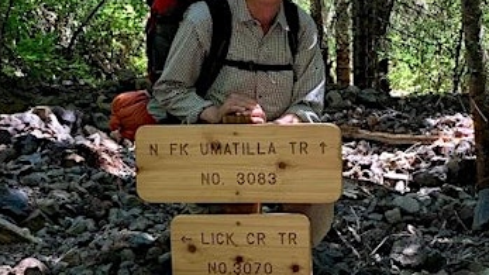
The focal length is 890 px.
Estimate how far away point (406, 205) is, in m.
5.381
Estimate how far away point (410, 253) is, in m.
4.418
